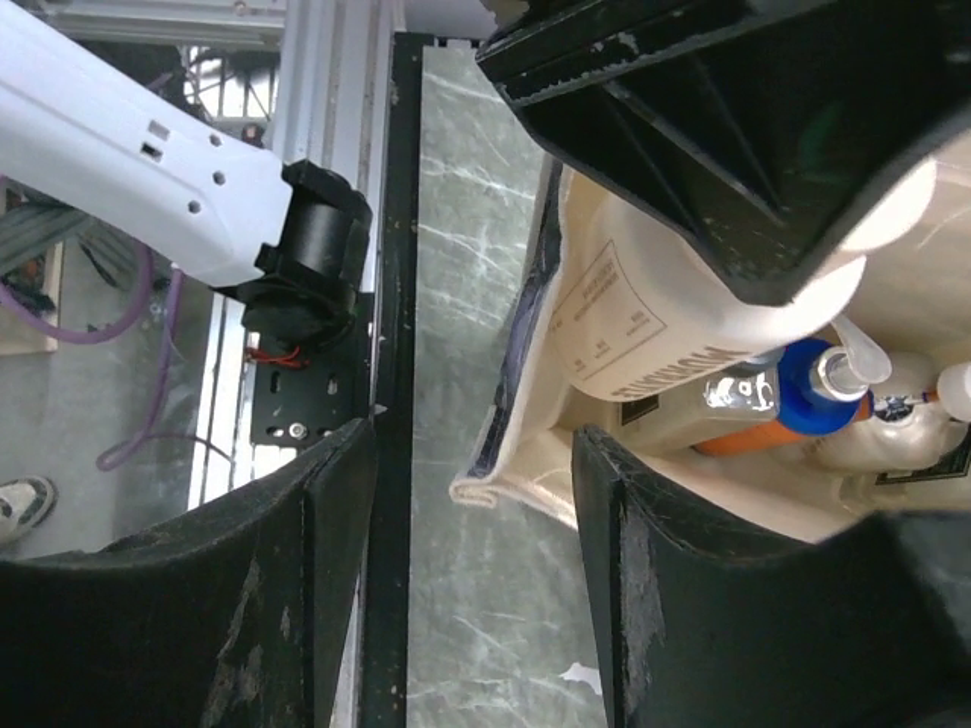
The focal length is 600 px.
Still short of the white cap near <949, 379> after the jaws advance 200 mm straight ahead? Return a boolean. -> false
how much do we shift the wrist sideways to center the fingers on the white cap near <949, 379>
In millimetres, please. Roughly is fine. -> 239 right
